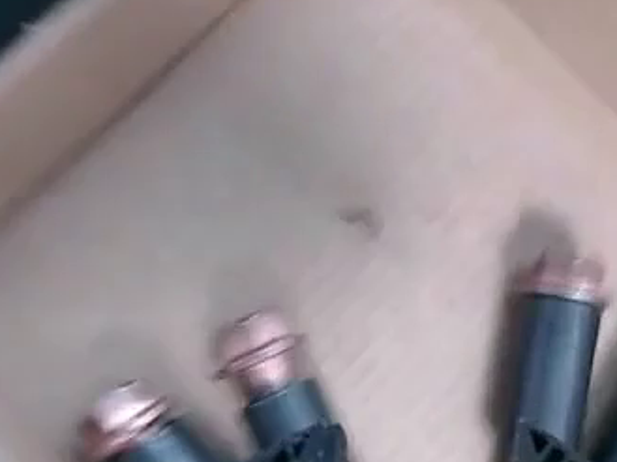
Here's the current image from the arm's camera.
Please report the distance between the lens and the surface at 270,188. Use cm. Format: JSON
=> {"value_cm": 20.7}
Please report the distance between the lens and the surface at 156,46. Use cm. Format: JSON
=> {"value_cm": 20.2}
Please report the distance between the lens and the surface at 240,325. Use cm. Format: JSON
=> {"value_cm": 19.8}
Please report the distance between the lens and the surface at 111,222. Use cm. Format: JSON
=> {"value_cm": 20.4}
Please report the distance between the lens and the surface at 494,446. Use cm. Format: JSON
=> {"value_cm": 19.6}
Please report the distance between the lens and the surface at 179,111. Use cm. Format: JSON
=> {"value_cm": 21.0}
